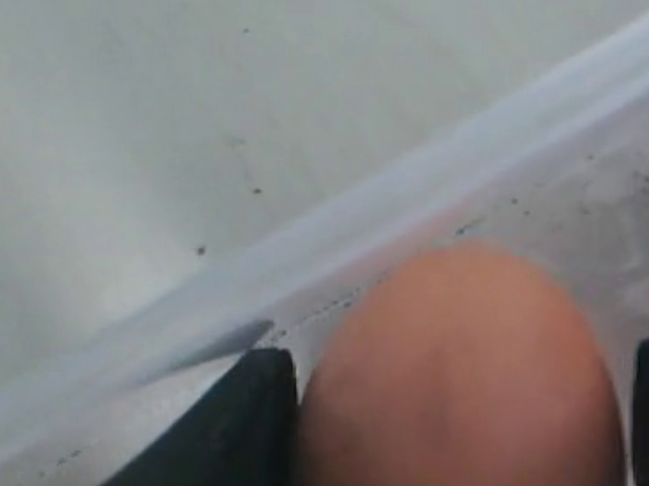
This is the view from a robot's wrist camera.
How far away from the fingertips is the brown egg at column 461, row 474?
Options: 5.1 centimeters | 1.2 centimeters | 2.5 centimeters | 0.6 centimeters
2.5 centimeters
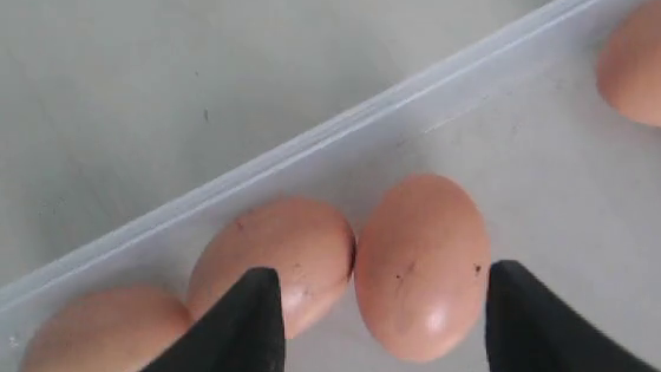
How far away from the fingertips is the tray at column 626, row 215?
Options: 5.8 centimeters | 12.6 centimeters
12.6 centimeters
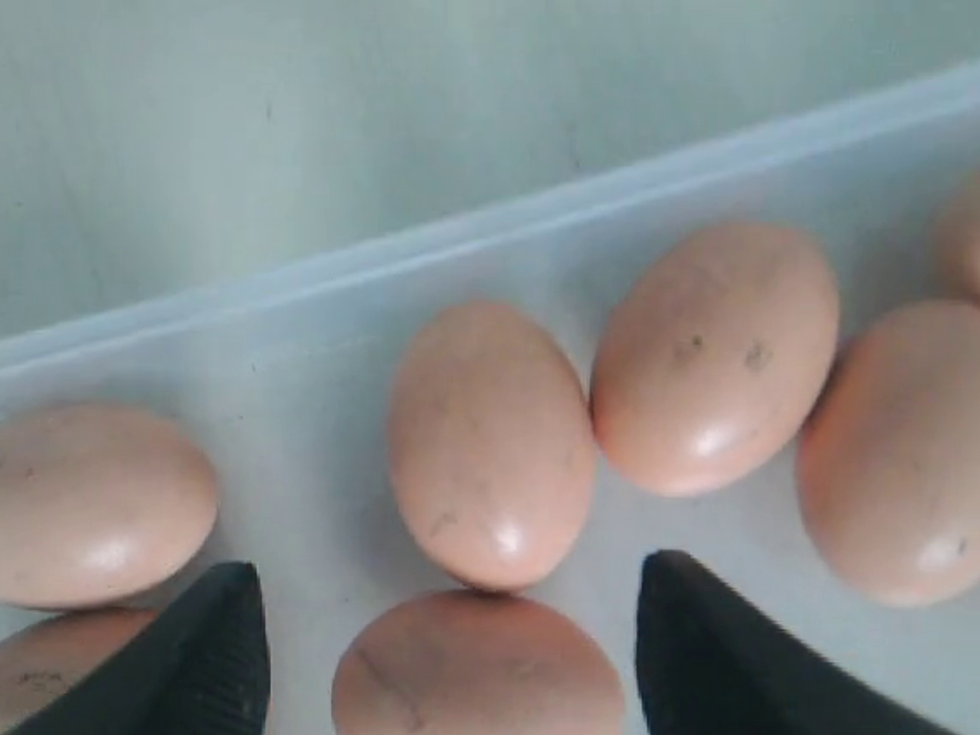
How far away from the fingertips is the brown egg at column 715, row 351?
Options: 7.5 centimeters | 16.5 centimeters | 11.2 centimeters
7.5 centimeters
